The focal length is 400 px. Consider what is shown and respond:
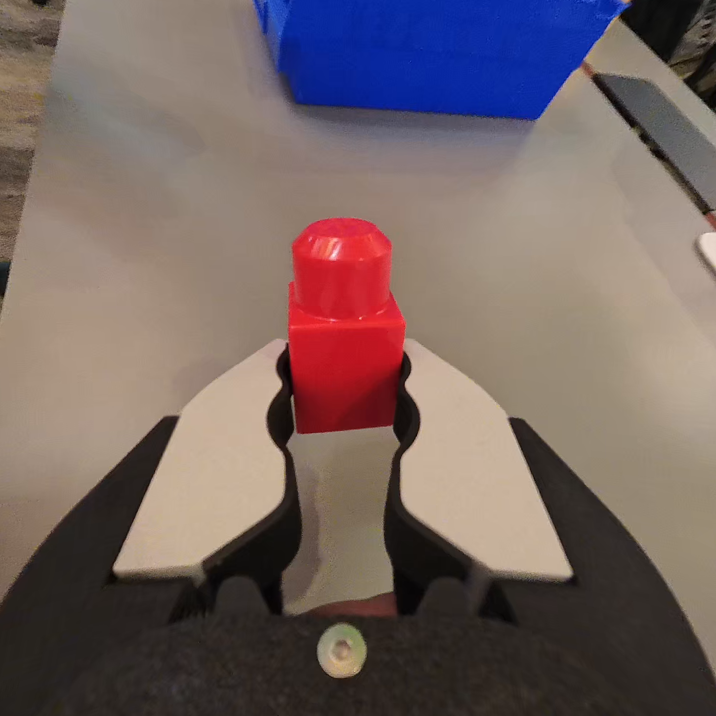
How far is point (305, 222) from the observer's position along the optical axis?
289 millimetres

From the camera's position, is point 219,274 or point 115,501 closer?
point 115,501

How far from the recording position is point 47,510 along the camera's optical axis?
16.4cm

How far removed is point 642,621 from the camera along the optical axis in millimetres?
56

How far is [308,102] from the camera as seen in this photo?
0.361 meters

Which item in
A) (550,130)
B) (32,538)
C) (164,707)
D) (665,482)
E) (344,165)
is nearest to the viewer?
(164,707)

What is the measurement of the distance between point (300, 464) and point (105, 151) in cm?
26.0

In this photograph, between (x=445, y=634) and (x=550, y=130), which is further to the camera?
(x=550, y=130)

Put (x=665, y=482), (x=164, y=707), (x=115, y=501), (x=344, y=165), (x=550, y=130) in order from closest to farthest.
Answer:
(x=164, y=707), (x=115, y=501), (x=665, y=482), (x=344, y=165), (x=550, y=130)

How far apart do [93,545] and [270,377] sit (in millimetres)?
53

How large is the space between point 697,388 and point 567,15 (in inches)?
12.56

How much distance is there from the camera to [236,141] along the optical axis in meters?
0.317

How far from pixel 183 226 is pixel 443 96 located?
0.282 metres

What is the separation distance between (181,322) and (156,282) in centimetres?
3.3

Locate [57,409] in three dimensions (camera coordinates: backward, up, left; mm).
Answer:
(-186, -25, 146)

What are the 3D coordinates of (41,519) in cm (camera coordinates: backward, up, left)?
(-16.2, -6.9, 13.6)

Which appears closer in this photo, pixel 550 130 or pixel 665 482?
pixel 665 482

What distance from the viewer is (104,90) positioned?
1.025 ft

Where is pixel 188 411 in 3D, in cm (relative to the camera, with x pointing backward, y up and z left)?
(-9.2, -1.3, 4.1)

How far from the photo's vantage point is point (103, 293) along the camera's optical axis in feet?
0.732

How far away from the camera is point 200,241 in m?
0.258

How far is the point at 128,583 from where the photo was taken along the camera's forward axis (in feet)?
0.189

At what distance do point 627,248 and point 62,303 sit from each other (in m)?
0.429
